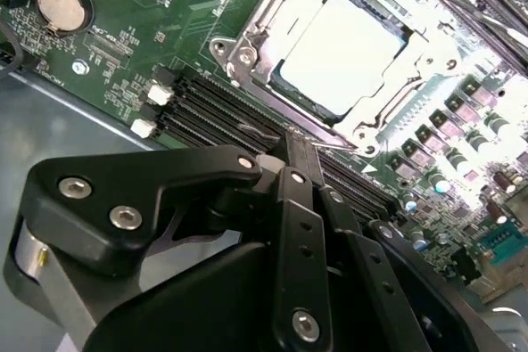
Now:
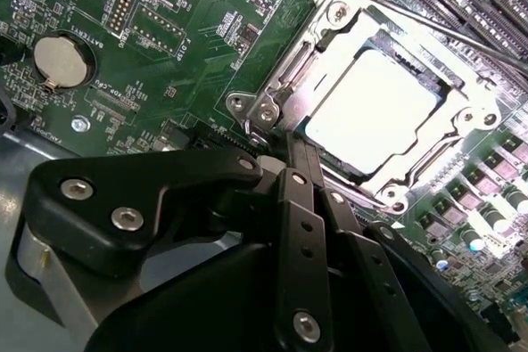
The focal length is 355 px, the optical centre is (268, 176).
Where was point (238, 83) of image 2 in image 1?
[220, 29]
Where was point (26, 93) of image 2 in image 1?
[31, 37]
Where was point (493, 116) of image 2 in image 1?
[454, 62]
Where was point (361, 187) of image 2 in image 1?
[334, 129]
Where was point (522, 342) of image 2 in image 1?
[483, 278]
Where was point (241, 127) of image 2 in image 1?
[223, 71]
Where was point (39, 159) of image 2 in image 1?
[44, 100]
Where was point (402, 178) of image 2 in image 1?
[372, 122]
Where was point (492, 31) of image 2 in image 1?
out of view
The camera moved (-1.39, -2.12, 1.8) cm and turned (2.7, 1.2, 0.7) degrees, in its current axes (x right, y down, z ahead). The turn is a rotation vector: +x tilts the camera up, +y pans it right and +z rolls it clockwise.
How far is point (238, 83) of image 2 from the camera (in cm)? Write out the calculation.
Same point in image 1: (220, 29)
Lens distortion: small
Without the rotation = (220, 29) rotated by (-2.7, -1.2, -0.7) degrees = (212, 48)
Parallax in y = 48 - 83 = -35 px
Pixels from centre = 48 - 176 = -128 px
Depth = (focal length × move down - pixels from centre × move ahead) / parallax = (355 × (-2.12) - (-128) × 1.8) / (-35) = (-752.6 - (-230.4)) / (-35) = -522.2 / (-35) = 14.9 cm
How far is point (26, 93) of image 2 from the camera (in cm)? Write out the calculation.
Same point in image 1: (31, 37)
Lens distortion: small
Without the rotation = (31, 37) rotated by (-2.7, -1.2, -0.7) degrees = (23, 57)
Parallax in y = 57 - 93 = -36 px
Pixels from centre = 57 - 176 = -119 px
Depth = (focal length × move down - pixels from centre × move ahead) / parallax = (355 × (-2.12) - (-119) × 1.8) / (-36) = (-752.6 - (-214.2)) / (-36) = -538.4 / (-36) = 15.0 cm
